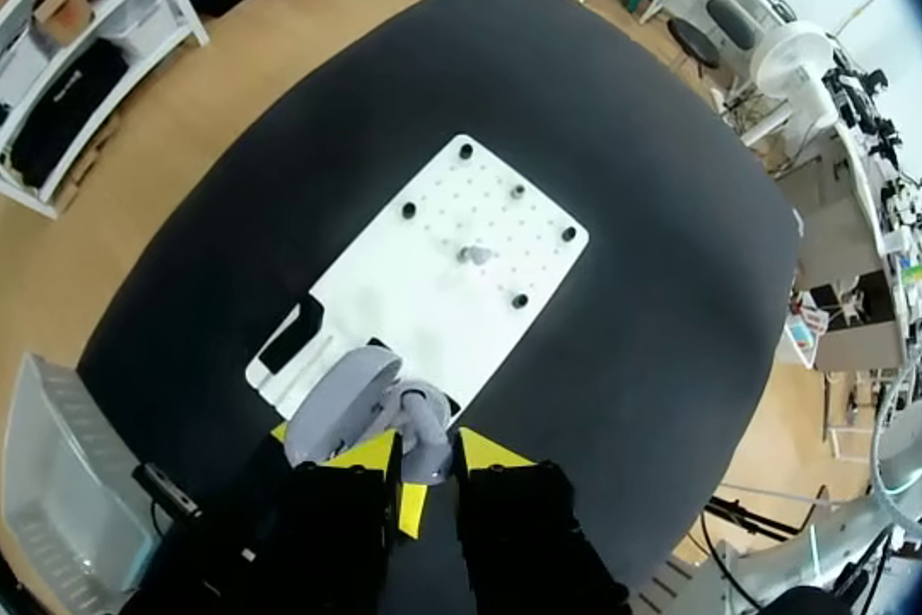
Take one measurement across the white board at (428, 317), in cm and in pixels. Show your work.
Actual size ~ 16.1 cm
Endpoints: (345, 249), (495, 371)
Size in the image = sqrt((495 - 345)**2 + (371 - 249)**2) = 193 px
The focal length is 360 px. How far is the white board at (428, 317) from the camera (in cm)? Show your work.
Depth = focal length * actual size / size in the image = 360 * 16.1 / 193 = 30.0 cm
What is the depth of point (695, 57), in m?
1.04
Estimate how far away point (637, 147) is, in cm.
35.2
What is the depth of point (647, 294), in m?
0.32
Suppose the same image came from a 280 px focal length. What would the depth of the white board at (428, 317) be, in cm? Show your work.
Depth = focal length * actual size / size in the image = 280 * 16.1 / 193 = 23.4 cm
